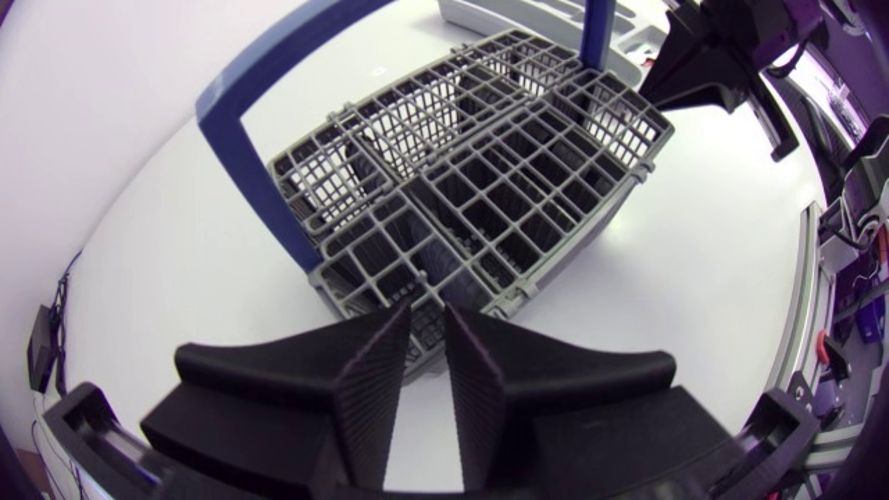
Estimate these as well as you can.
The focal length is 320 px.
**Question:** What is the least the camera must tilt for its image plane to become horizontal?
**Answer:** approx. 24°

